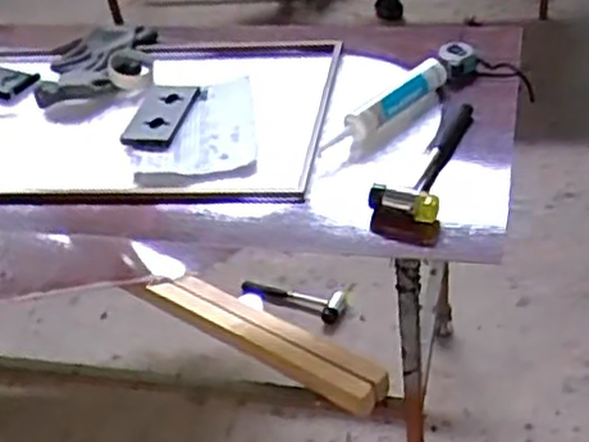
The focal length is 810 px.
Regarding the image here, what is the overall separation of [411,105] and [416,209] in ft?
0.92

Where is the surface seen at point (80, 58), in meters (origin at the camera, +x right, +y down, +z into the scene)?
(-0.423, -0.322, 1.627)

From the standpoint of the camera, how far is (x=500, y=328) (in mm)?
1977

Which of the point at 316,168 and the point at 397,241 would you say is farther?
the point at 316,168

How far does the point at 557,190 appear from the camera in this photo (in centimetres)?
234.6

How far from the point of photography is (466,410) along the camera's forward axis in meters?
1.80

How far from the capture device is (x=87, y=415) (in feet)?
6.79

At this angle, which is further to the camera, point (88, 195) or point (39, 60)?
point (39, 60)

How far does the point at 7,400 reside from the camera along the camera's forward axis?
2.06 m

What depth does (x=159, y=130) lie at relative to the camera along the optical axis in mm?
1410

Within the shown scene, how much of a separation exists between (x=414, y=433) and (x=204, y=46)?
86.1cm

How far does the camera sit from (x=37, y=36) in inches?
73.25

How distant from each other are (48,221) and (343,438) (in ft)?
2.80

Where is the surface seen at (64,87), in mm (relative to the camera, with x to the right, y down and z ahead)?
(-423, -246, 1520)

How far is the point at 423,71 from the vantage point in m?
1.38

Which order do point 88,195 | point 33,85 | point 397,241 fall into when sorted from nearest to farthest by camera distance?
point 397,241 < point 88,195 < point 33,85

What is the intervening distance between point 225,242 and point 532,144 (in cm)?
131.4

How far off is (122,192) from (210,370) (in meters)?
0.87

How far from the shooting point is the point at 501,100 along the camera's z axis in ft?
4.42

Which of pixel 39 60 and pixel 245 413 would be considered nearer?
pixel 39 60

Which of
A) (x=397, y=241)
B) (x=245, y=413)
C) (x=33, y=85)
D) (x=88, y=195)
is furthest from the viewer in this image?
(x=245, y=413)

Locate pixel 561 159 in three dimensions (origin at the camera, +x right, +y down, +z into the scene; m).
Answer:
(0.795, -0.183, 2.356)

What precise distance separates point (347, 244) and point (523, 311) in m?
0.99
